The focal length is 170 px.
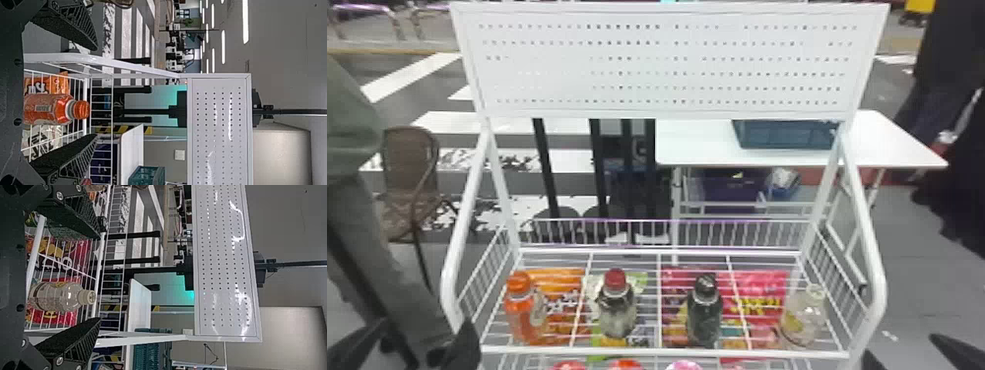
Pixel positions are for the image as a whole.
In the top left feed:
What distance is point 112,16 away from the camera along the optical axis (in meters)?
2.860

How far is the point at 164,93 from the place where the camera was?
2.192m

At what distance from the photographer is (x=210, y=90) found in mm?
510

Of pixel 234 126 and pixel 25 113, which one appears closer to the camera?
pixel 25 113

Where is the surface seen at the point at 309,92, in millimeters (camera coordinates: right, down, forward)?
(1726, 3, 1954)

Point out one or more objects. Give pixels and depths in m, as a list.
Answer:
- orange bottle (49,109): 0.314 m

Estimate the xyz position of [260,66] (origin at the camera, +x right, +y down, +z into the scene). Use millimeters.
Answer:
(1867, -486, 3205)

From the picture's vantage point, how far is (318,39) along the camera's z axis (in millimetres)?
1876

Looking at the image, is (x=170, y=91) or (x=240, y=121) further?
(x=170, y=91)

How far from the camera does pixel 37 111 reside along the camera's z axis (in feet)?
1.036

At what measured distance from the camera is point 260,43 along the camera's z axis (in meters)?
3.242

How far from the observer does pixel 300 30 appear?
7.056 feet

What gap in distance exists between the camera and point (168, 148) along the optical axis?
6.998ft

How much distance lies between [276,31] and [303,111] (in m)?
1.966

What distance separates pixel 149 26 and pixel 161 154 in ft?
14.957

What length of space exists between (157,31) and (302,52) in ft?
16.985

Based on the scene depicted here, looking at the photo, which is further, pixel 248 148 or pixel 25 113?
pixel 248 148

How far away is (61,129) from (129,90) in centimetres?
119.4
